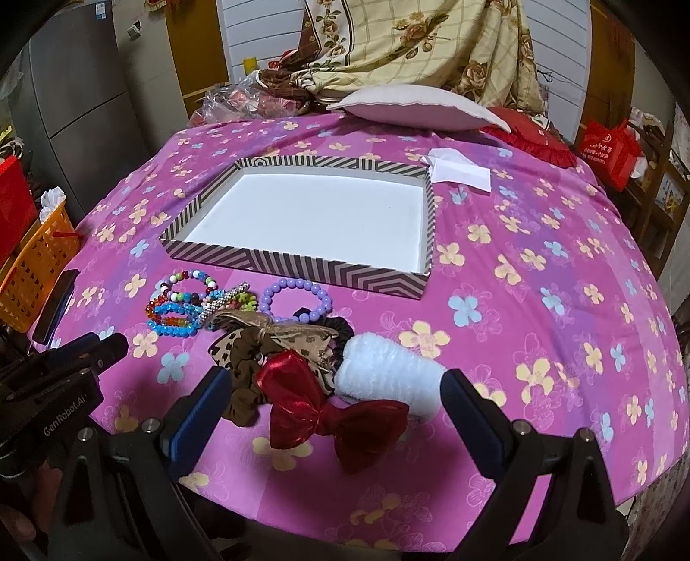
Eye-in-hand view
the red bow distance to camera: 0.17 m
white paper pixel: (461, 172)
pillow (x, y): (414, 108)
